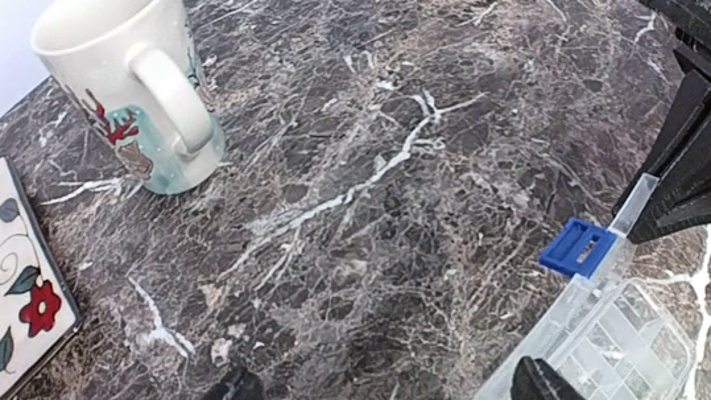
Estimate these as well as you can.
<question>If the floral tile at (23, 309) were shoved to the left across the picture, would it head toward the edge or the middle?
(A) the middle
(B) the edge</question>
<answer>(B) the edge</answer>
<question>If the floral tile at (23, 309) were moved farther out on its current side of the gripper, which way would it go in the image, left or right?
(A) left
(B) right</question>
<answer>(A) left</answer>
